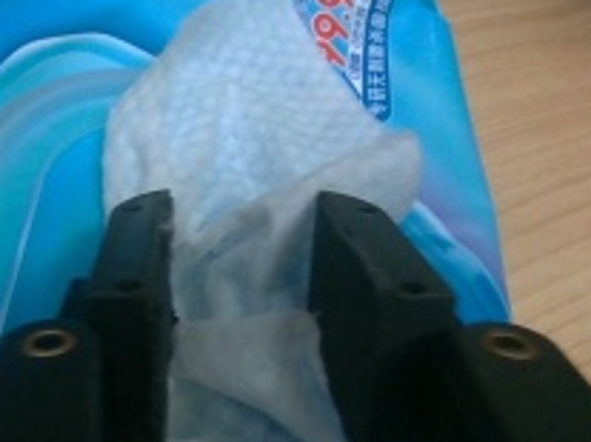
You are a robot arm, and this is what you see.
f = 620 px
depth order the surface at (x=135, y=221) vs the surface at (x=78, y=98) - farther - The surface at (x=78, y=98)
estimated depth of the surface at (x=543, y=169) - 0.220 meters
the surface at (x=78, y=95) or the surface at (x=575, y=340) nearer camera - The surface at (x=78, y=95)
